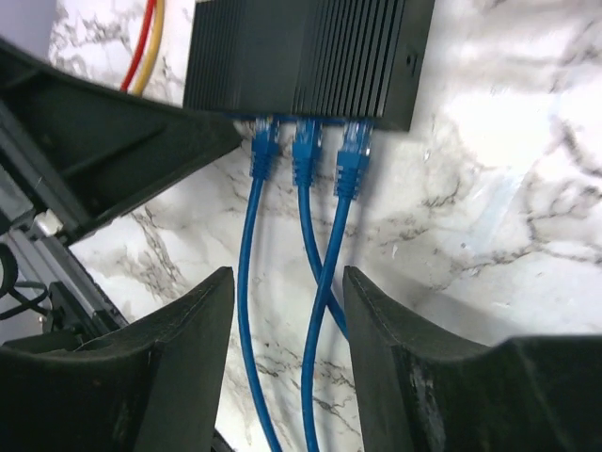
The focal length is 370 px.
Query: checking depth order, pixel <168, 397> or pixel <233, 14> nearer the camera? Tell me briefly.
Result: It looks like pixel <168, 397> is nearer.
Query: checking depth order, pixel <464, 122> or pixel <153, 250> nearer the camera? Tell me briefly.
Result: It looks like pixel <464, 122> is nearer.
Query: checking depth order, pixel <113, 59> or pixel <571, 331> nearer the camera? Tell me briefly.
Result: It looks like pixel <571, 331> is nearer.
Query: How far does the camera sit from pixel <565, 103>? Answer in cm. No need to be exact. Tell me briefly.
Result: Close to 13 cm.
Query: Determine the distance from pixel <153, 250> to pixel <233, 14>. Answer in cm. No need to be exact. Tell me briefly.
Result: It's about 19 cm.
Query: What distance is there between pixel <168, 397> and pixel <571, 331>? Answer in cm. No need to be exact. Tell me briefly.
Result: roughly 14 cm
